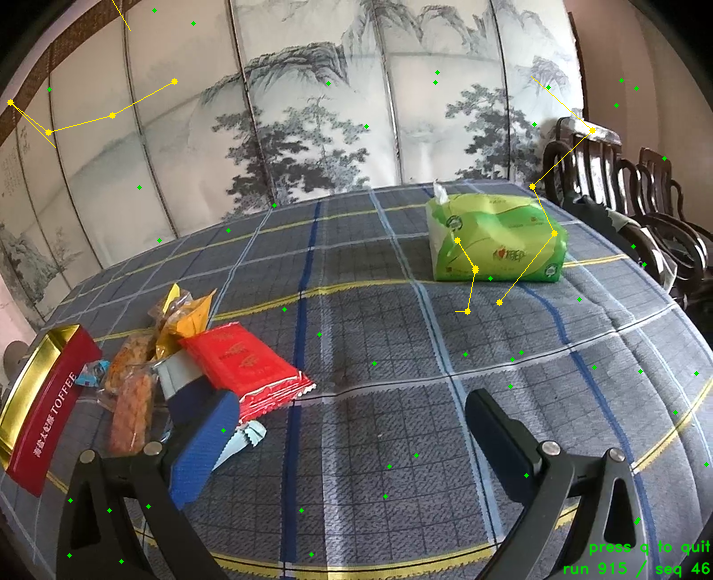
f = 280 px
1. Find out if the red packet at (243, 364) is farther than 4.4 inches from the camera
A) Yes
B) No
A
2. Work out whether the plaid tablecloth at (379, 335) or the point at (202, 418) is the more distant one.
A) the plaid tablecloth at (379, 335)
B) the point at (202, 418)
A
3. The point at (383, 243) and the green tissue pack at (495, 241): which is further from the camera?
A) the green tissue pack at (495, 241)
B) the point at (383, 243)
B
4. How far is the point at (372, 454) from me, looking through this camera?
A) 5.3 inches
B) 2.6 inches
A
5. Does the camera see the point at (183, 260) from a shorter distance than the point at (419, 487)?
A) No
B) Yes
A
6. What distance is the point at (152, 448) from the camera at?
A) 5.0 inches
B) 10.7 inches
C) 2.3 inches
C
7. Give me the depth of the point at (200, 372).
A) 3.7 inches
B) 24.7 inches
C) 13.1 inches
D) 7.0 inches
D
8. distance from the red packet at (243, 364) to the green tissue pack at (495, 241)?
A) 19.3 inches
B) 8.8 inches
B
